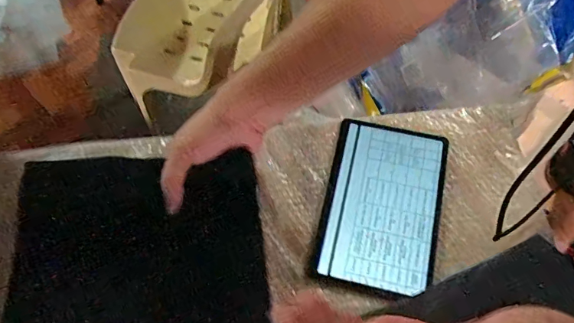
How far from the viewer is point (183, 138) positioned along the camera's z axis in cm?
38.7

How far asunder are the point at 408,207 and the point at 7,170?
23.92 inches

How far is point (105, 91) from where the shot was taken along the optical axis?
173.4 cm

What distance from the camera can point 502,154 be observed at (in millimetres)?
668

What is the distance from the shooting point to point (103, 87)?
173.1cm

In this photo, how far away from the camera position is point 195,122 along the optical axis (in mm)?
389

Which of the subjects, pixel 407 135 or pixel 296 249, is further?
pixel 407 135

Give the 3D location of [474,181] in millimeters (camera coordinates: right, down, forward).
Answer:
(275, 30, 650)

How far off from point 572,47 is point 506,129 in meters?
0.154

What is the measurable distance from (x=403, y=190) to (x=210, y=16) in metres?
0.768

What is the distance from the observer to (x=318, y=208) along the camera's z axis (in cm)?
65.0

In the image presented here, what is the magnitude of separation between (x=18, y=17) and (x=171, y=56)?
857 mm

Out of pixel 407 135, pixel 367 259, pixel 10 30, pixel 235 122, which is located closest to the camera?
pixel 235 122

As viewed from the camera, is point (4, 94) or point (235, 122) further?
point (4, 94)

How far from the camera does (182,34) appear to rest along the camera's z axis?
1.149 metres

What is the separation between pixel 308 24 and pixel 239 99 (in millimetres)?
88

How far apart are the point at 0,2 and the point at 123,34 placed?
4.245 feet

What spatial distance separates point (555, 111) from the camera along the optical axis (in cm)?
69.3

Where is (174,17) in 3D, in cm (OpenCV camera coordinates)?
(-29.4, -37.6, 115.1)

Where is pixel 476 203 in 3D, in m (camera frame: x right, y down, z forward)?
(0.272, 0.061, 0.634)

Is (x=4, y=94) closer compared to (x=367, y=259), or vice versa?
(x=367, y=259)

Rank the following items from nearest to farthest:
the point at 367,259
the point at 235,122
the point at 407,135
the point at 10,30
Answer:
the point at 235,122 → the point at 367,259 → the point at 407,135 → the point at 10,30

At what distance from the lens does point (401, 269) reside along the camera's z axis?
0.602 metres
